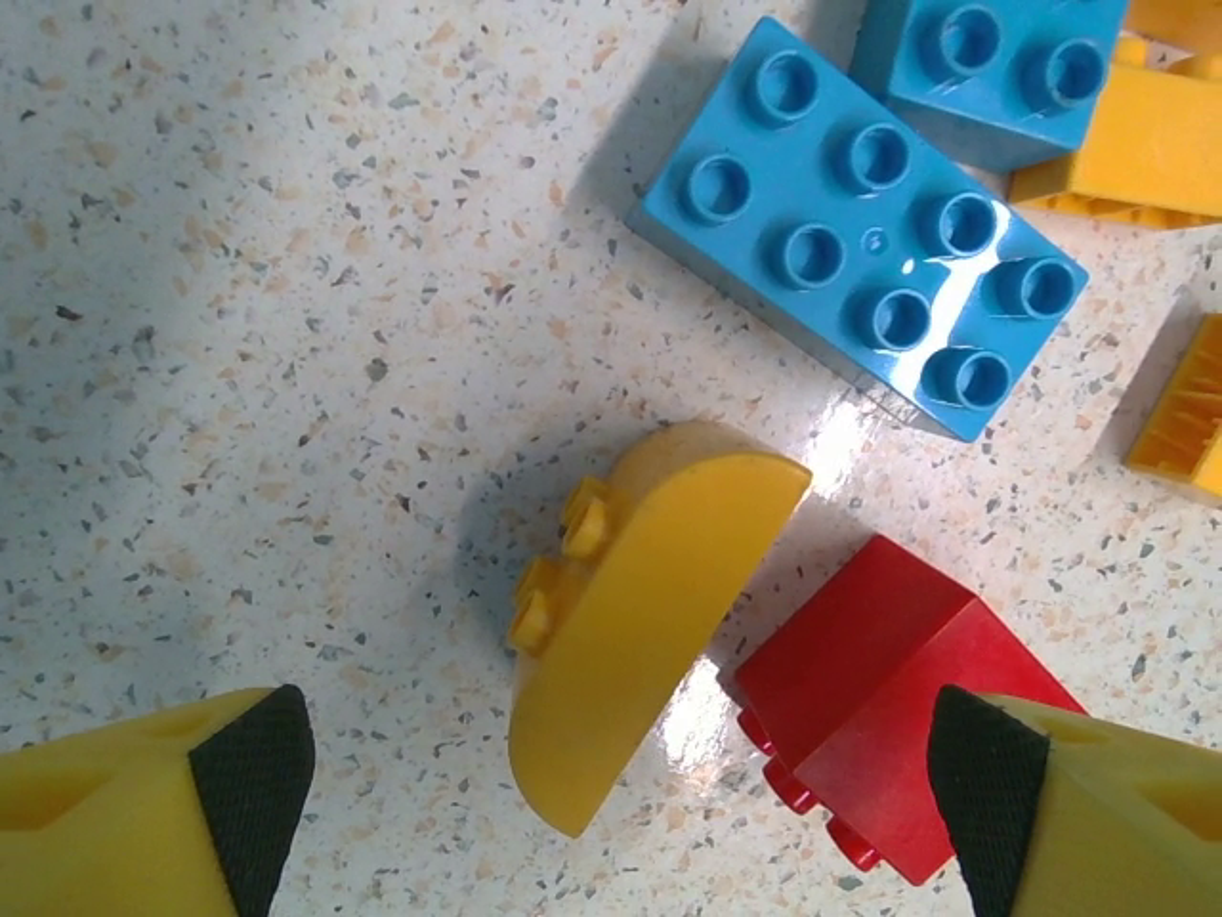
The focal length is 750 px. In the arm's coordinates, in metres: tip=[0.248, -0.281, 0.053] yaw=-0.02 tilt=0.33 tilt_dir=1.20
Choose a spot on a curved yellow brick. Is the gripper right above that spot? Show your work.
Curved yellow brick: at (648, 612)
Going straight down, the gripper lands at: (612, 689)
Offset right in the picture ≈ 0.006 m
Offset up in the picture ≈ 0.011 m
Picture right, in the arm's axes = (cos(yaw), sin(yaw)) = (cos(-0.02), sin(-0.02)) = (1.000, -0.020)
Picture up, in the arm's axes = (-sin(yaw), cos(yaw)) = (0.020, 1.000)
Move = offset right × picture right + offset up × picture up = 0.006 × (1.000, -0.020) + 0.011 × (0.020, 1.000) = (0.006, 0.011) m
Goal = tip + move = (0.248, -0.281) + (0.006, 0.011) = (0.254, -0.270) m
Length of the move = √(0.006² + 0.011²) = 0.013 m
Lined up (within 0.02 m)? 0.013 < 0.02, so yes
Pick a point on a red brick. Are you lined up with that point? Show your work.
Red brick: at (879, 717)
Going straight down, the gripper lands at: (612, 689)
Offset right in the picture ≈ 0.042 m
Offset up in the picture ≈ -0.009 m
Picture right, in the arm's axes = (cos(yaw), sin(yaw)) = (cos(-0.02), sin(-0.02)) = (1.000, -0.020)
Picture up, in the arm's axes = (-sin(yaw), cos(yaw)) = (0.020, 1.000)
Move = offset right × picture right + offset up × picture up = 0.042 × (1.000, -0.020) + (-0.009) × (0.020, 1.000) = (0.042, -0.010) m
Goal = tip + move = (0.248, -0.281) + (0.042, -0.010) = (0.290, -0.291) m
Length of the move = √(0.042² + (-0.010)²) = 0.043 m
Lined up (within 0.02 m)? 0.043 ≥ 0.02, so no
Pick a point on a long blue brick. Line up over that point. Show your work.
Long blue brick: at (860, 232)
Going straight down, the gripper lands at: (612, 689)
Offset right in the picture ≈ 0.038 m
Offset up in the picture ≈ 0.064 m
Picture right, in the arm's axes = (cos(yaw), sin(yaw)) = (cos(-0.02), sin(-0.02)) = (1.000, -0.020)
Picture up, in the arm's axes = (-sin(yaw), cos(yaw)) = (0.020, 1.000)
Move = offset right × picture right + offset up × picture up = 0.038 × (1.000, -0.020) + 0.064 × (0.020, 1.000) = (0.039, 0.063) m
Goal = tip + move = (0.248, -0.281) + (0.039, 0.063) = (0.287, -0.218) m
Length of the move = √(0.039² + 0.063²) = 0.074 m
Lined up before moving (within 0.02 m)? 0.074 ≥ 0.02, so no
